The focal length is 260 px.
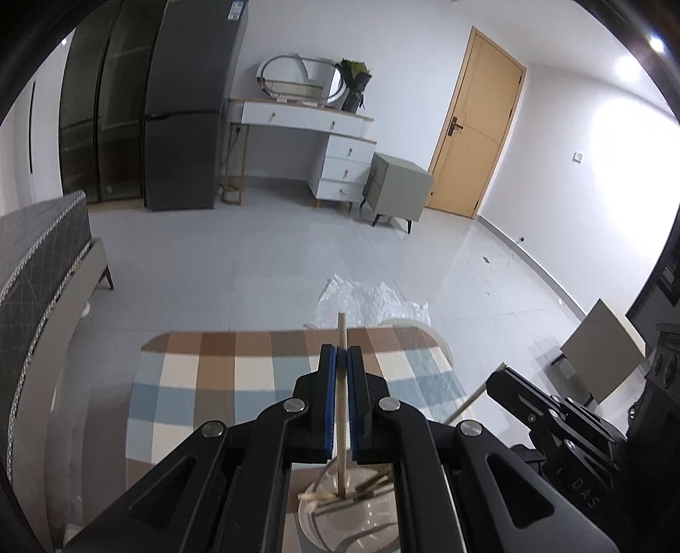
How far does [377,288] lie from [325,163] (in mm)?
963

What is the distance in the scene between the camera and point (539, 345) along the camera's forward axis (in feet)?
3.90

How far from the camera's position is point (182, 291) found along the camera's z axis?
0.93 meters

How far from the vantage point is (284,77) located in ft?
4.59

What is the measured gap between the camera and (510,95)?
5.922 feet

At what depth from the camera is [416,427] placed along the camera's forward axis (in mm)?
66

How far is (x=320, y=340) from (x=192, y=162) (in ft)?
4.66

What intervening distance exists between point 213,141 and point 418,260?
1448mm

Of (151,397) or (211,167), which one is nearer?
(151,397)

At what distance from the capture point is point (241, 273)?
1.10 m

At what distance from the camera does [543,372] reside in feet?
3.36

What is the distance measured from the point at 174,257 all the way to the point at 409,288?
3.884ft

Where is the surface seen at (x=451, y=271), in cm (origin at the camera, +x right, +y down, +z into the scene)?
(73.0, -12.4, 159.2)

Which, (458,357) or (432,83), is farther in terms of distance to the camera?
(432,83)

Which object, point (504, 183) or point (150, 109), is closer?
point (150, 109)

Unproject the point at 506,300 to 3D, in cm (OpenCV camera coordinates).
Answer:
(110.7, 6.8, 148.8)

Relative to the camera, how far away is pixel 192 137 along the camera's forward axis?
1139 mm
